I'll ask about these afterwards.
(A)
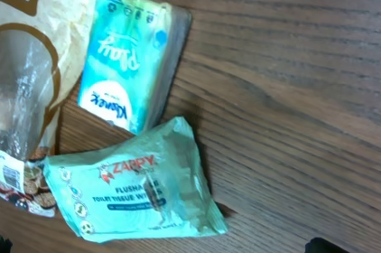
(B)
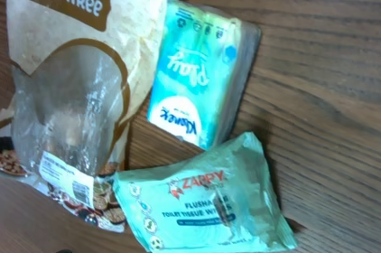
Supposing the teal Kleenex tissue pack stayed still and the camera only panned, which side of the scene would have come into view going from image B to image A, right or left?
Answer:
right
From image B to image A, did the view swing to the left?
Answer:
no
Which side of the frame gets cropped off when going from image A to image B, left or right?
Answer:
right
